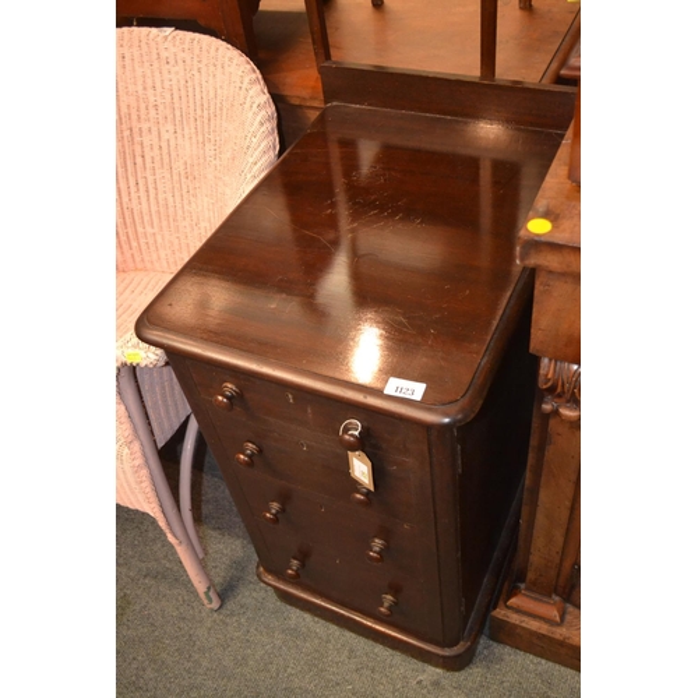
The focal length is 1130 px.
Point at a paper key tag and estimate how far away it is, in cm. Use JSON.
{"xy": [360, 468], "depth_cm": 125.9}
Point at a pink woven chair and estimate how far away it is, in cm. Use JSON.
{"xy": [162, 229], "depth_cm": 171.7}
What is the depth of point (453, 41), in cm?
161.2
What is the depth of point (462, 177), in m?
1.389
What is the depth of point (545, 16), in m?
1.637
